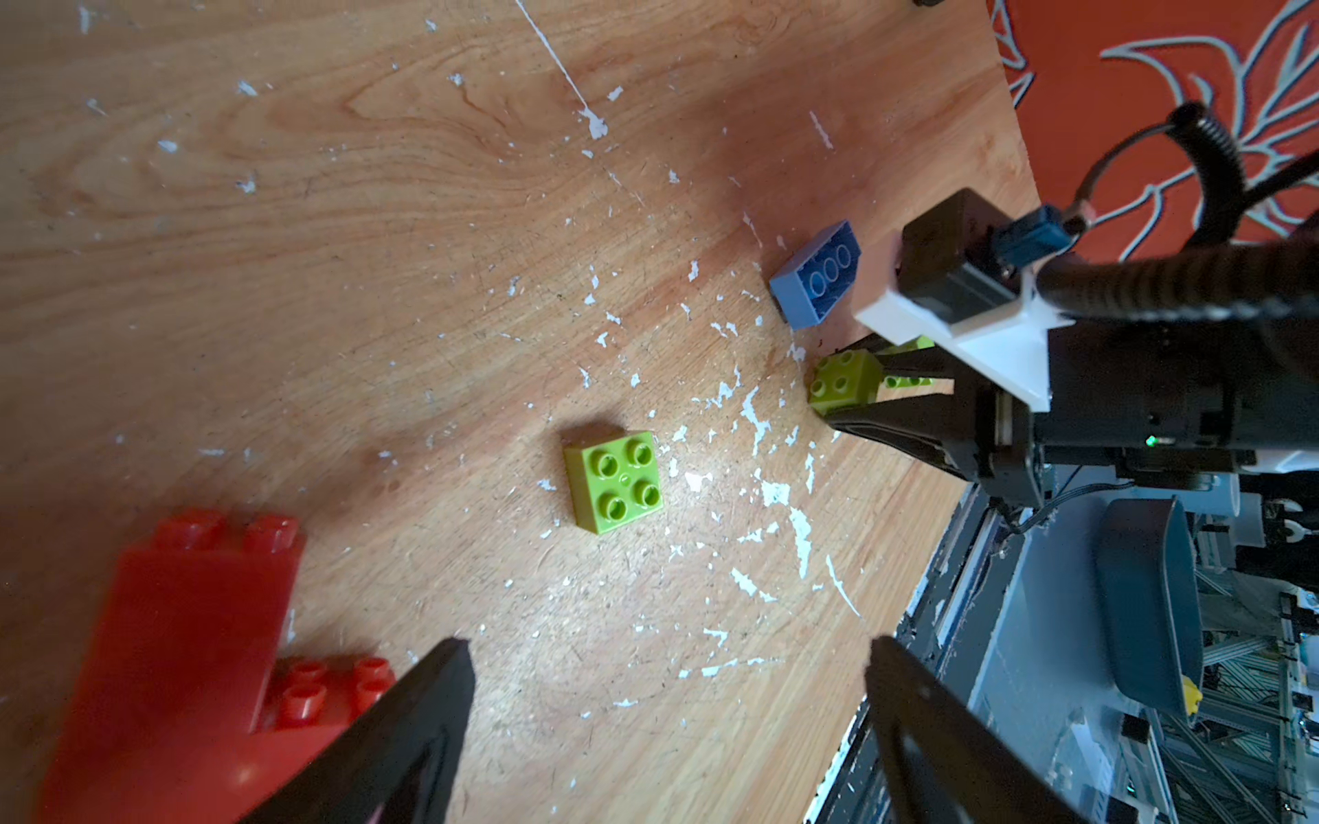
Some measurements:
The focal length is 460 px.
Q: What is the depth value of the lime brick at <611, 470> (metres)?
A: 0.179 metres
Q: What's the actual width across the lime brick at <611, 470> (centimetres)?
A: 3.6 centimetres
